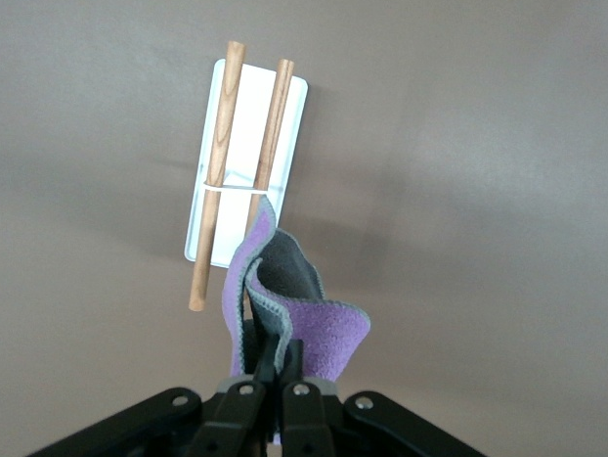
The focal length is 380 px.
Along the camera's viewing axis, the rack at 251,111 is 44 centimetres out.
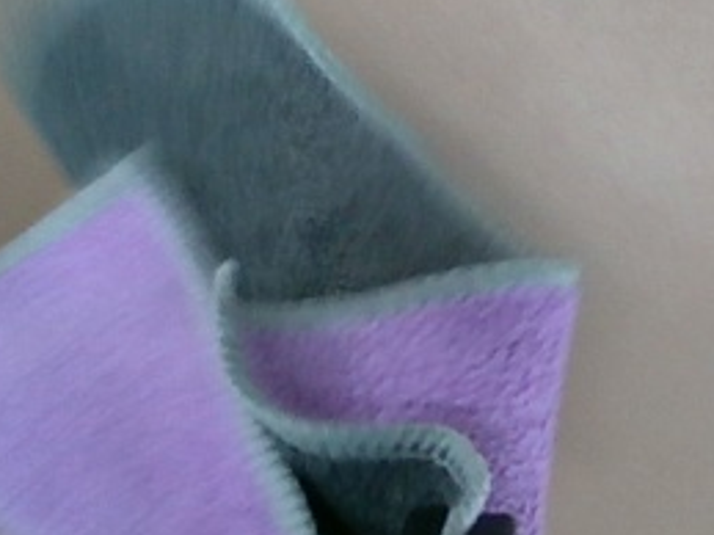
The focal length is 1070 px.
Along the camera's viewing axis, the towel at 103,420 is 20 centimetres out.
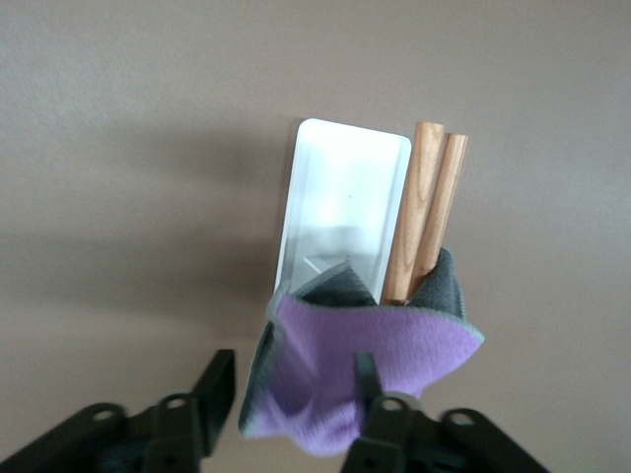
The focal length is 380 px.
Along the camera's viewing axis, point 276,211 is 33 centimetres out.
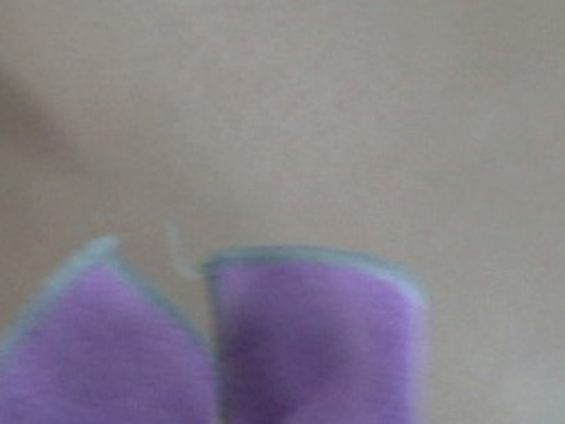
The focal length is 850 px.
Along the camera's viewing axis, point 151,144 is 50 centimetres out.
